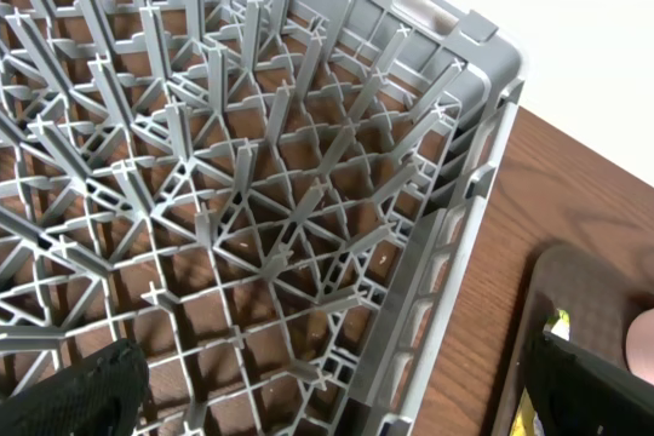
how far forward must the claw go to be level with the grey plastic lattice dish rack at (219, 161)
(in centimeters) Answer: Approx. 24.8 centimeters.
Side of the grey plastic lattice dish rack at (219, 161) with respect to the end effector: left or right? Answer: Left.
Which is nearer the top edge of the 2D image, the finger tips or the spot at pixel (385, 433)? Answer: The finger tips.
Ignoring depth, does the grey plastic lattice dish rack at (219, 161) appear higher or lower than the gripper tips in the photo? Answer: Higher.
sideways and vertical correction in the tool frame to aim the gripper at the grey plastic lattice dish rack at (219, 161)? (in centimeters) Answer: 9.2 centimeters left, 3.1 centimeters down.
